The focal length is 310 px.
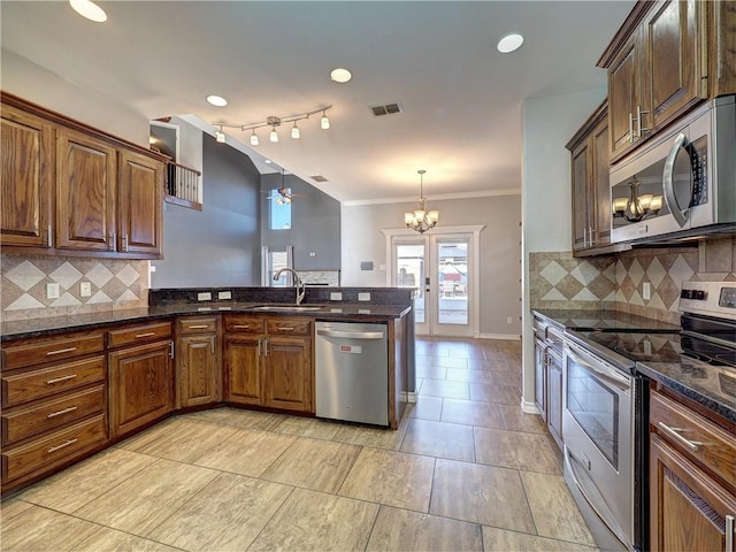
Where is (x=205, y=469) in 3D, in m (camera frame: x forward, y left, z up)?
(2.00, 1.04, -1.24)

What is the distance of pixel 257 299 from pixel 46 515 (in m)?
2.15

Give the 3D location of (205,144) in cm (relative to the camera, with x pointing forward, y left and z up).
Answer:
(770, 401, 324)

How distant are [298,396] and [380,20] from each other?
9.10ft

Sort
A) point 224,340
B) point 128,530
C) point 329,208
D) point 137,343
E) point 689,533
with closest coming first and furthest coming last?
point 689,533 → point 128,530 → point 137,343 → point 224,340 → point 329,208

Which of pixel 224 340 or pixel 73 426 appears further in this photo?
pixel 224 340

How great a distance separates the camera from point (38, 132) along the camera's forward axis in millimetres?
2057

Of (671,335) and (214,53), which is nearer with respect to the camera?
(671,335)

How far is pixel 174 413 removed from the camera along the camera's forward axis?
2.73 m

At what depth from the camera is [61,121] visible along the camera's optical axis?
2162mm

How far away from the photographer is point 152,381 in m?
2.50

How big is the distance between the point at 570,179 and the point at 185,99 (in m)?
3.46

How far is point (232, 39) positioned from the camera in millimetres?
2055

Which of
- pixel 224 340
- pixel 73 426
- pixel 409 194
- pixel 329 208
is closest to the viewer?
pixel 73 426

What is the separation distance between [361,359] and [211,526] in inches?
52.3

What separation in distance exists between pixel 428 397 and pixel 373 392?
0.94 metres

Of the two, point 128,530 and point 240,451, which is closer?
point 128,530

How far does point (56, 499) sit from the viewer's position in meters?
1.73

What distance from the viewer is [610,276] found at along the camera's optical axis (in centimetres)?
265

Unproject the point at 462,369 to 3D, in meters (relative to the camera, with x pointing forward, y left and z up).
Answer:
(4.08, -1.24, -1.22)

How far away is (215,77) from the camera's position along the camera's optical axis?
8.04ft

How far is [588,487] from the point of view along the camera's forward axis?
1.53m

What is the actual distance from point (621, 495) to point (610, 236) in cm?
142
